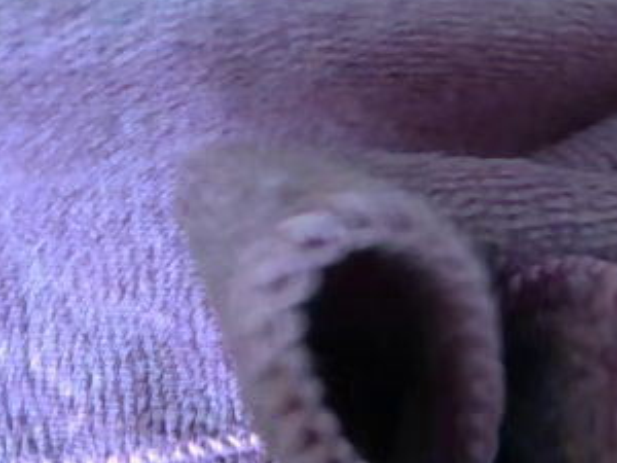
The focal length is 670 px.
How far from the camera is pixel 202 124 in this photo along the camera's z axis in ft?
0.384

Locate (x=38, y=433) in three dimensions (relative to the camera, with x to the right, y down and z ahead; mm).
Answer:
(-50, 38, 137)

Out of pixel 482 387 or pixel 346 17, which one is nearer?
pixel 482 387

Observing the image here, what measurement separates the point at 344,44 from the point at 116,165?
44 millimetres

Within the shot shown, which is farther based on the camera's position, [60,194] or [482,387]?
[60,194]

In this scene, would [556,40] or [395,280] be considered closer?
[395,280]

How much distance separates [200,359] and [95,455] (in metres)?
0.029

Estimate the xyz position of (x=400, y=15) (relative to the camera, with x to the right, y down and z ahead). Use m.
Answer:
(0.016, -0.038, 0.114)

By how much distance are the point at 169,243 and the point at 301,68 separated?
38 millimetres

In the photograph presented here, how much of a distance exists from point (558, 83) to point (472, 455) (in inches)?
2.98

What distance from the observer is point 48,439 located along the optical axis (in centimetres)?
13.7

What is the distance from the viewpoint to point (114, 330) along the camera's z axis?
0.432ft

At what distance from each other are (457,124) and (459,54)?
0.51 inches

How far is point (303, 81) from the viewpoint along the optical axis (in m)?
0.116

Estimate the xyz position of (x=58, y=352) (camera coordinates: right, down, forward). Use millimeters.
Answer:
(-45, 22, 133)

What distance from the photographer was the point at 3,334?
132 millimetres

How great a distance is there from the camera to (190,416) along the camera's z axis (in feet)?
0.441

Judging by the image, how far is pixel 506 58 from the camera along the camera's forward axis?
115 mm

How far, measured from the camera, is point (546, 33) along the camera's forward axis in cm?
11.4

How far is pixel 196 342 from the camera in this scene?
128mm

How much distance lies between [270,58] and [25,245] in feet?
0.177
